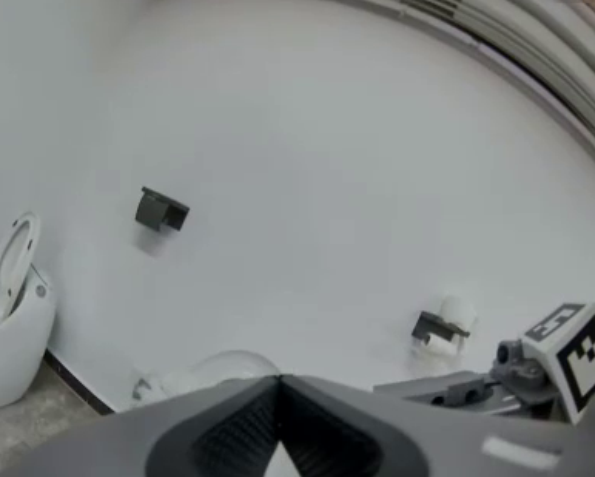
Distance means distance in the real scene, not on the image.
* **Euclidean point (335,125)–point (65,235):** 137.4 centimetres.
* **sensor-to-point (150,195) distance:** 76.3 centimetres.
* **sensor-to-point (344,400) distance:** 7.7 centimetres.
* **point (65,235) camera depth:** 85.4 centimetres.
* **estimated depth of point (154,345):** 76.8 centimetres.
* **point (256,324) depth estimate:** 78.3 centimetres.
